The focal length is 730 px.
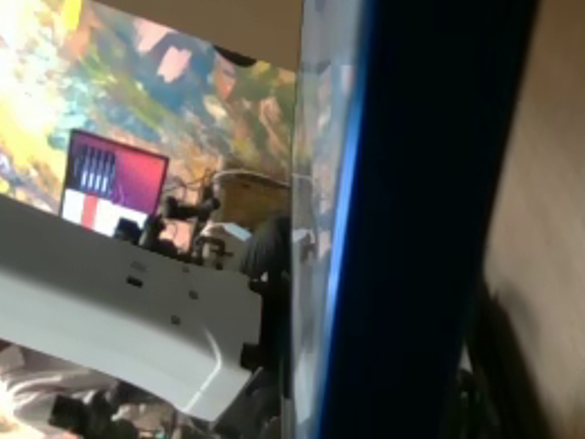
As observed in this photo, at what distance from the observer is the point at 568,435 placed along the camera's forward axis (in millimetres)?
368

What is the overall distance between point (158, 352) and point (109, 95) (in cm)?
232.2

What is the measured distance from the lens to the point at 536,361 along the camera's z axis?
41.3cm

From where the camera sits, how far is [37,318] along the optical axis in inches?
13.52

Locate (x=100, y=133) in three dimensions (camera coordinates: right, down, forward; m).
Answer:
(-0.676, -0.302, 2.616)

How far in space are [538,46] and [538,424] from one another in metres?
0.27

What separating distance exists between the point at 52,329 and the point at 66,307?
0.02 meters

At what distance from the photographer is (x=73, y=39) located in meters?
2.46

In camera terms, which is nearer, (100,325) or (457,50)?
(457,50)

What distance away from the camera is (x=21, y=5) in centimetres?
240.1

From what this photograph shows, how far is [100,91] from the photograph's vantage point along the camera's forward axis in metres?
2.54

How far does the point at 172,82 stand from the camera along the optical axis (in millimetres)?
2534

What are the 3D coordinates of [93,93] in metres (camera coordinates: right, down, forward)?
(-0.682, -0.434, 2.548)

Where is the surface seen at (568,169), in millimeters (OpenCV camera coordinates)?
(167, -30, 434)

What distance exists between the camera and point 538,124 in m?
0.49

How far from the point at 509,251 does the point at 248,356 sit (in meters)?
0.21

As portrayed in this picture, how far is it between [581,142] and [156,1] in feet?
1.79

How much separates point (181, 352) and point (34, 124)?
7.979 feet

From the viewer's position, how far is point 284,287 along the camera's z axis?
40.1 centimetres
